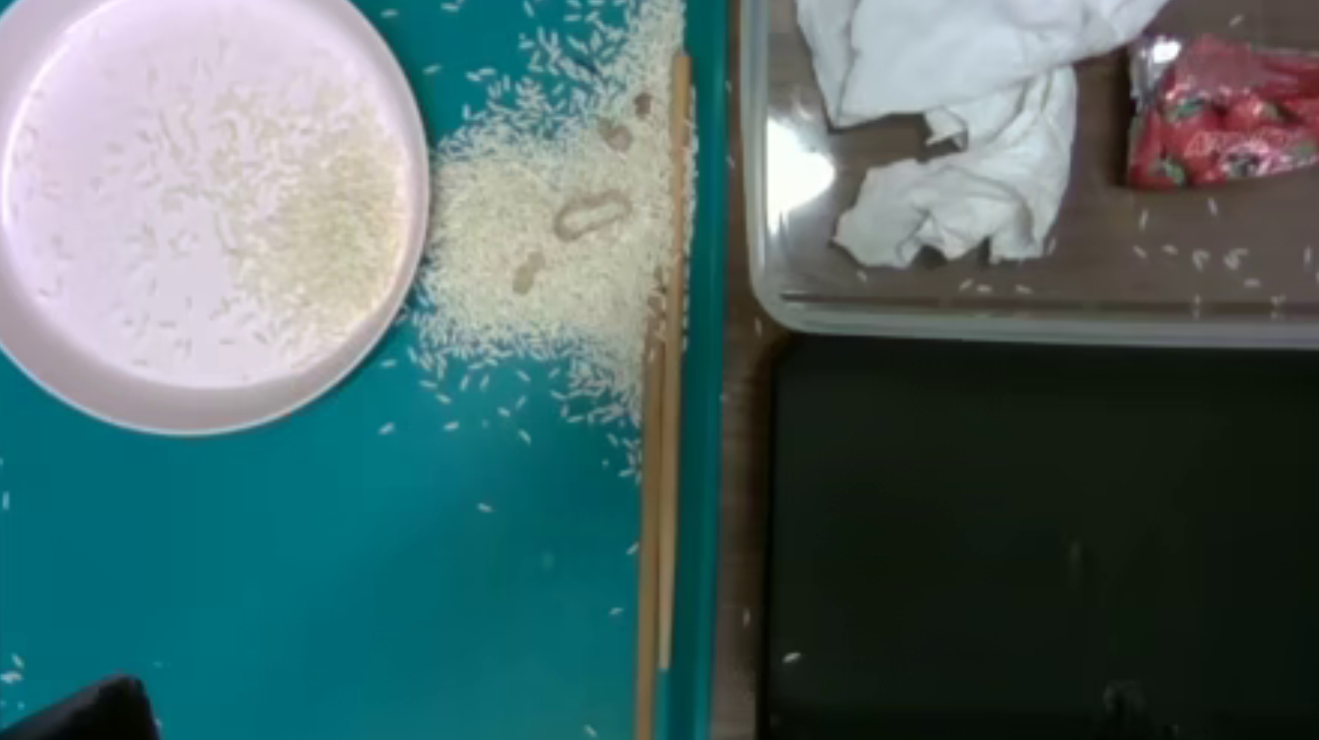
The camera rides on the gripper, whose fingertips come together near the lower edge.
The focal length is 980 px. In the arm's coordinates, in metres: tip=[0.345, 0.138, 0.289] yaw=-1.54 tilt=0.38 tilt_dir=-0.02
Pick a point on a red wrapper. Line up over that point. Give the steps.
Red wrapper: at (1257, 112)
Going straight down, the gripper lands at: (609, 428)
Offset right in the picture: about 0.236 m
Offset up in the picture: about 0.119 m
Picture right, in the arm's axes = (cos(yaw), sin(yaw)) = (cos(-1.54), sin(-1.54)) = (0.031, -1.000)
Picture up, in the arm's axes = (-sin(yaw), cos(yaw)) = (1.000, 0.031)
Move = offset right * picture right + offset up * picture up = 0.236 * (0.031, -1.000) + 0.119 * (1.000, 0.031) = (0.126, -0.232) m
Goal = tip + move = (0.345, 0.138) + (0.126, -0.232) = (0.471, -0.094) m
Distance to move = sqrt(0.126^2 + (-0.232)^2) = 0.264 m
Already lined up (within 0.02 m)? 0.264 >= 0.02, so no
